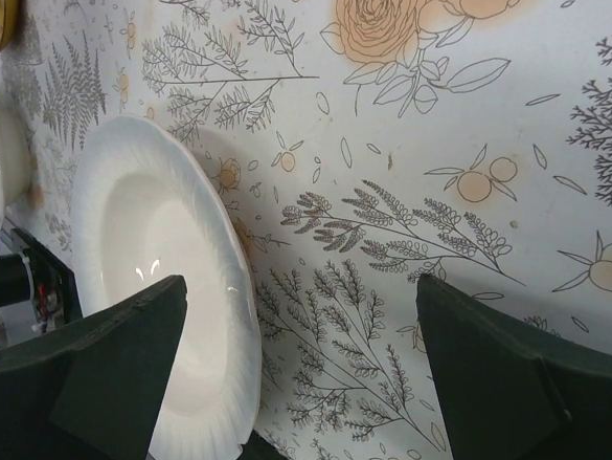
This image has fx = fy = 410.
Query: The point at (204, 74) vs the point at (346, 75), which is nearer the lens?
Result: The point at (346, 75).
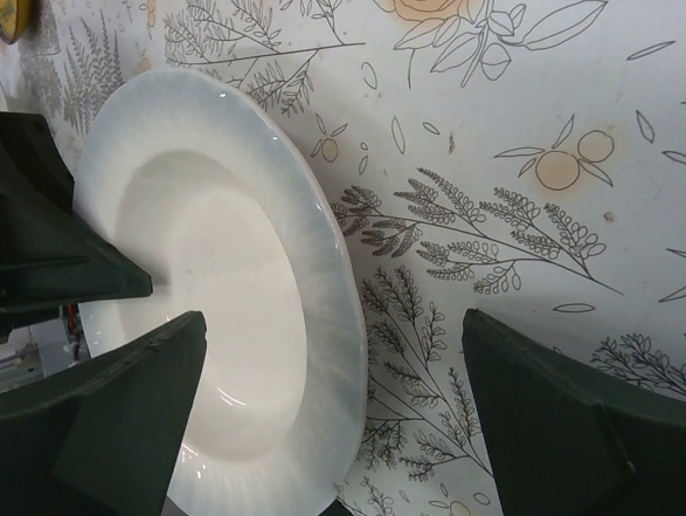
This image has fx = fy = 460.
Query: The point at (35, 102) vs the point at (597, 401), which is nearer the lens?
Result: The point at (597, 401).
